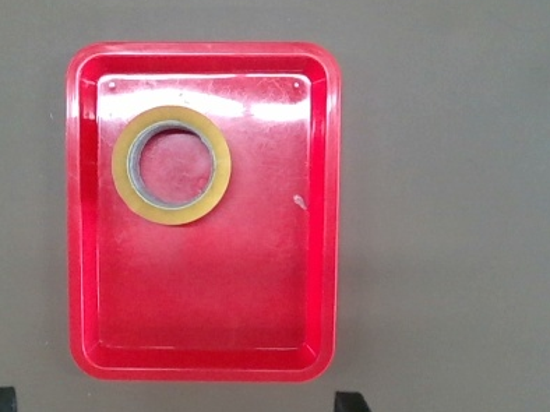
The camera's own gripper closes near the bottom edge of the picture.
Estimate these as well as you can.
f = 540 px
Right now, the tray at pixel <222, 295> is 39.9 cm from the gripper tips.
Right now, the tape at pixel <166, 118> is 36.7 cm from the gripper tips.
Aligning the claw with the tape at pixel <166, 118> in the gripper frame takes 3.1 cm to the left and 10.3 cm up.
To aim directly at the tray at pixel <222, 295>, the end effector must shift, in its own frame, down.
